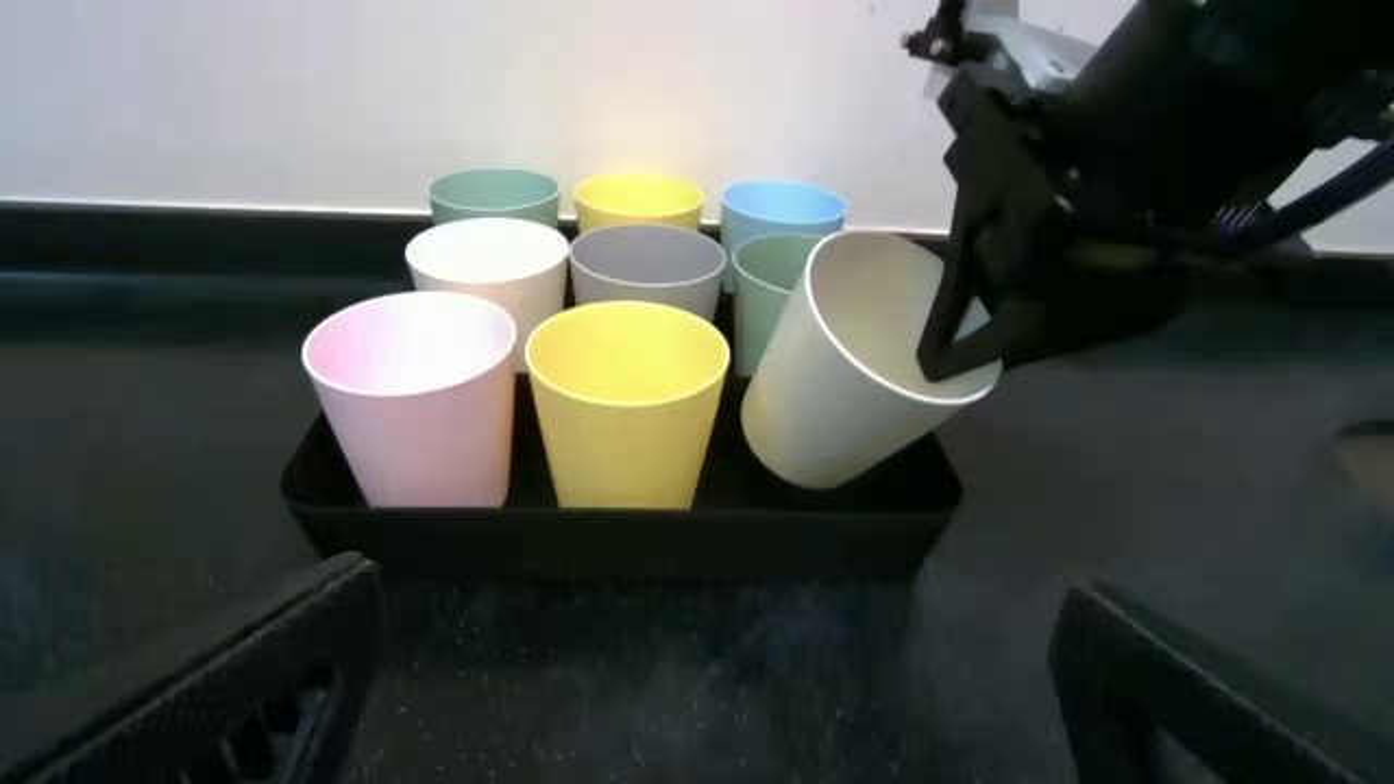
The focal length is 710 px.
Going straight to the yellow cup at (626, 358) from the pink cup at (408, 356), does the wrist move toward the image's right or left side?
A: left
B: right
B
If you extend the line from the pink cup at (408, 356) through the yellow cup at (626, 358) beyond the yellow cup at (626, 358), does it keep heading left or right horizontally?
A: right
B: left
A
